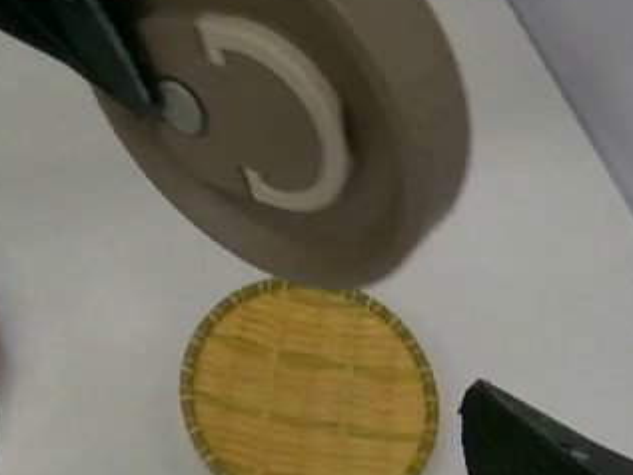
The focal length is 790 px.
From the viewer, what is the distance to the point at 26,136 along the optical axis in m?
0.610

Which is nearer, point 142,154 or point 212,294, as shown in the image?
point 142,154

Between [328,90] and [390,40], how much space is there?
2.4cm

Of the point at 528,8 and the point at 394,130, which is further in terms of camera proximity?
the point at 528,8

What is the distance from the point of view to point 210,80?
0.645 feet

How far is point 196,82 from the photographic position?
201 millimetres

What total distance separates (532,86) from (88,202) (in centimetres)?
43.4

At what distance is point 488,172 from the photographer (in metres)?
0.700

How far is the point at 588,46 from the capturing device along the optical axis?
2.476ft

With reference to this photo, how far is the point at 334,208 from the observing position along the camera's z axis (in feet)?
0.677

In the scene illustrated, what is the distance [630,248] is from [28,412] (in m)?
0.505

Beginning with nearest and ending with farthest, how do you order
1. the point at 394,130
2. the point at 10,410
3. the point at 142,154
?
1. the point at 394,130
2. the point at 142,154
3. the point at 10,410

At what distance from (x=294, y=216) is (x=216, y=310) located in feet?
1.102

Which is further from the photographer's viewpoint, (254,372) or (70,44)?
(254,372)

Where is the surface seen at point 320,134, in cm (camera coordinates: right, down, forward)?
(0.0, -2.4, 18.6)

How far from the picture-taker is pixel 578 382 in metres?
0.605

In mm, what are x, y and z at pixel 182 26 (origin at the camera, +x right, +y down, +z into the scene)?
(-32, -50, 189)

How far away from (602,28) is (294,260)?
0.600 meters

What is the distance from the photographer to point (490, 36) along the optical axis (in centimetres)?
79.7

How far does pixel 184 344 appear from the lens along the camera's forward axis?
54.6cm

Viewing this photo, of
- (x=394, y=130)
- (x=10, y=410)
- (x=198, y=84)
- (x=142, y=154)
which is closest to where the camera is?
(x=394, y=130)

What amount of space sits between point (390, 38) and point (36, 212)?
0.473 m

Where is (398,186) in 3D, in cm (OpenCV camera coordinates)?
(1.8, -1.1, 18.3)
